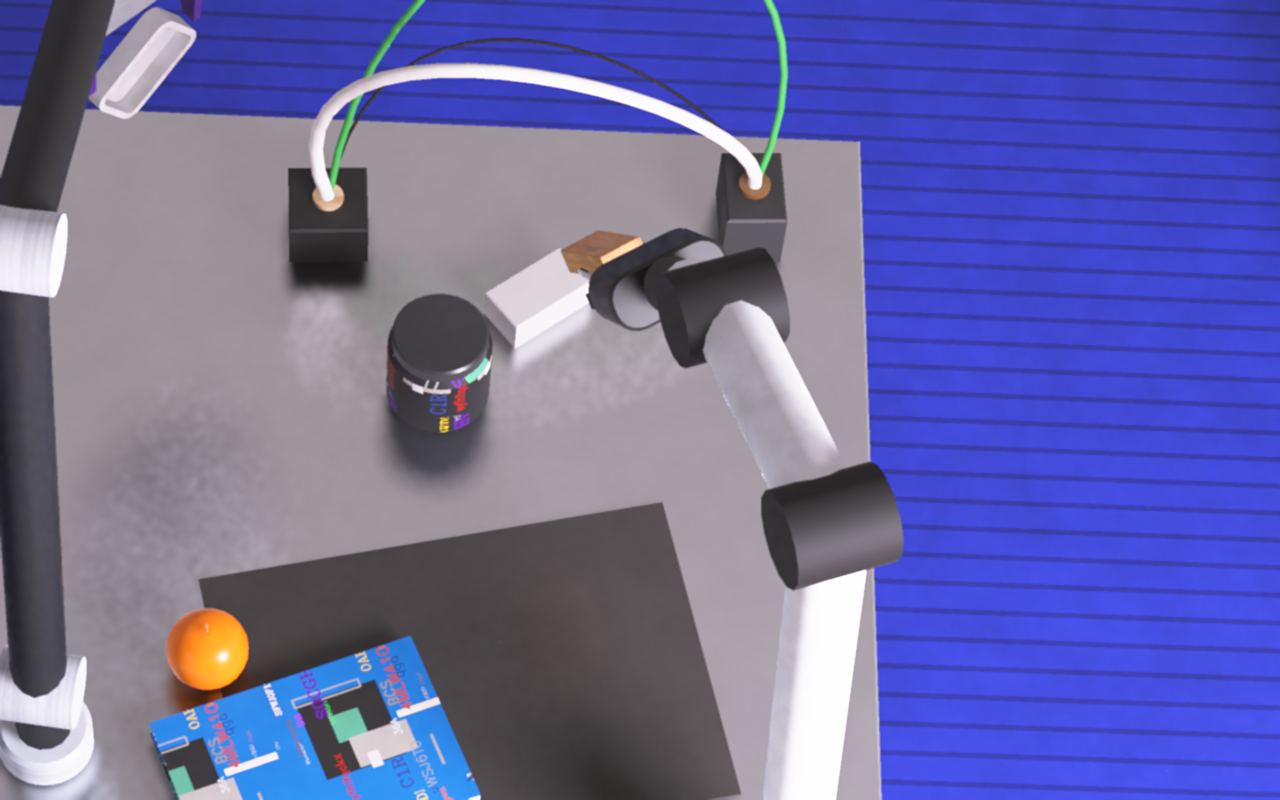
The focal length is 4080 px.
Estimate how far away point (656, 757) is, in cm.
334.8
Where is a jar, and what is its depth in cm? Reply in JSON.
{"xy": [439, 363], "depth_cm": 342.7}
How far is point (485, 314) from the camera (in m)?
3.57
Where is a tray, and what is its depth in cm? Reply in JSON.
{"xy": [141, 62], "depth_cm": 332.5}
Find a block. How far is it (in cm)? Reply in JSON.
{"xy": [597, 250], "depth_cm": 321.7}
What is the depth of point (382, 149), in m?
3.65
